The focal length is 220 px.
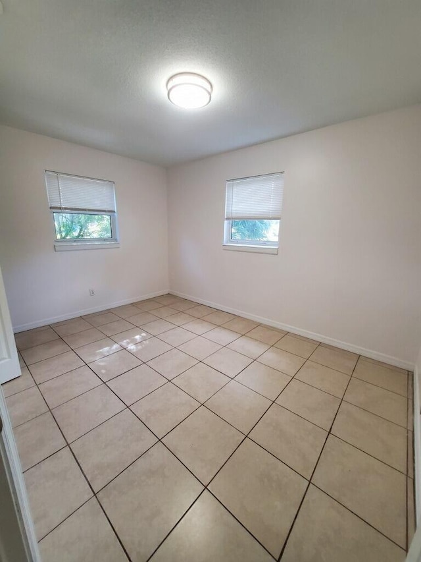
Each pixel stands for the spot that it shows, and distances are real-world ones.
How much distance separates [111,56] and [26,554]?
227 centimetres

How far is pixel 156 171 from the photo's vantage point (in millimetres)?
3820

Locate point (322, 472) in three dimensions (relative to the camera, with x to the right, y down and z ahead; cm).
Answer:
(64, 109, 125)

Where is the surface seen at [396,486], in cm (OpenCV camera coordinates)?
(101, 112, 119)

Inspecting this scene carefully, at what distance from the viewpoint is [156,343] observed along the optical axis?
2539 mm

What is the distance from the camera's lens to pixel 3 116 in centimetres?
216

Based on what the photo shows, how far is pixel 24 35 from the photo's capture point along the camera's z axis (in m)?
1.25

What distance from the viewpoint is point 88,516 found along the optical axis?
103cm

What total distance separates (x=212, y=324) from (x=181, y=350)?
0.77m

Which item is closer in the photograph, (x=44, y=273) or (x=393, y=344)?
(x=393, y=344)

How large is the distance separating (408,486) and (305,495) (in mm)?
582

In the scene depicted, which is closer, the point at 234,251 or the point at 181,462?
the point at 181,462

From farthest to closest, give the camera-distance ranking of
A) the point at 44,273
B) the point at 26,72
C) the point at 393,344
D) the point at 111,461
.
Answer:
the point at 44,273 → the point at 393,344 → the point at 26,72 → the point at 111,461

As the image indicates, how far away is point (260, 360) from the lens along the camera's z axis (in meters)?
2.27

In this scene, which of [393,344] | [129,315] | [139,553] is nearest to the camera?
[139,553]

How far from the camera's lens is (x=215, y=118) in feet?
6.95

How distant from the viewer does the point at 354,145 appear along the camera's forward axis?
2129 millimetres

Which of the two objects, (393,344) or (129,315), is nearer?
(393,344)

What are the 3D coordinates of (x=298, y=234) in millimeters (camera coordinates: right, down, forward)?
(1061, -552, 2615)

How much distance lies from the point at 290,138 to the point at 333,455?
9.70 feet

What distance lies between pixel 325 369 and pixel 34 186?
3845 mm

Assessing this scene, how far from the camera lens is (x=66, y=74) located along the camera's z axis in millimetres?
1560

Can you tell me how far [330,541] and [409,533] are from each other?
377mm
